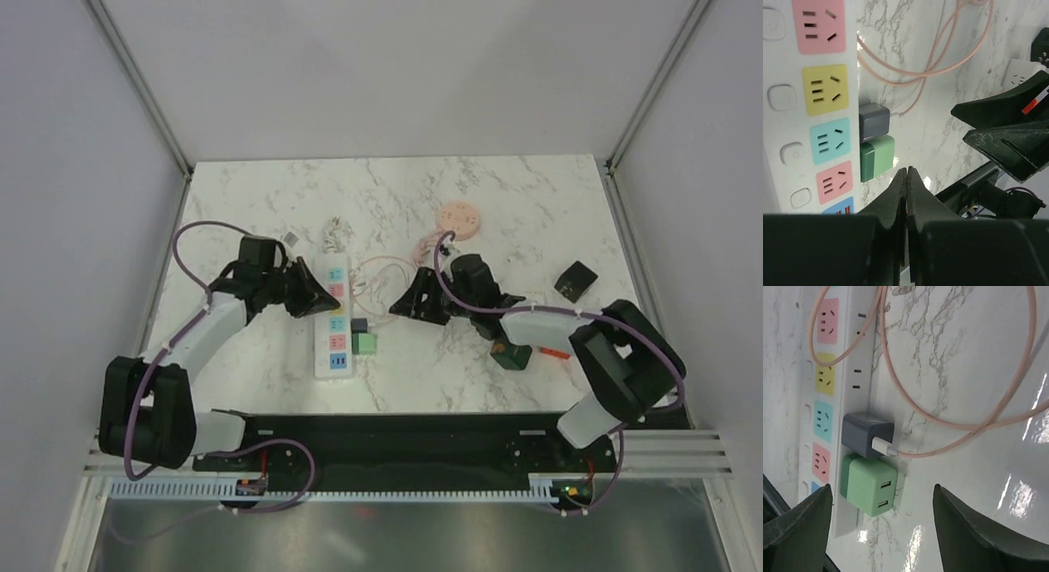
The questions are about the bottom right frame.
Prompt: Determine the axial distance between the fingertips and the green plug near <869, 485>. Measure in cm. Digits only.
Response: 4.7

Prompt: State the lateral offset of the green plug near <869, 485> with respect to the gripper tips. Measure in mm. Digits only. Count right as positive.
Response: -11

